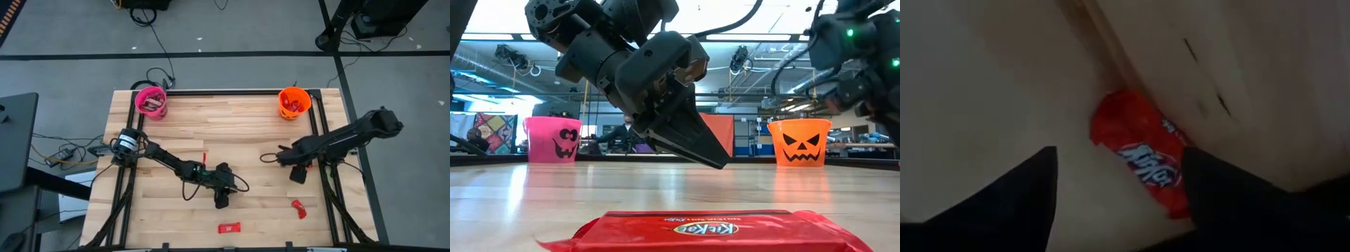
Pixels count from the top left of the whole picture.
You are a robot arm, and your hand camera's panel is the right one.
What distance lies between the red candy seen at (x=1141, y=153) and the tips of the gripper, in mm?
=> 29
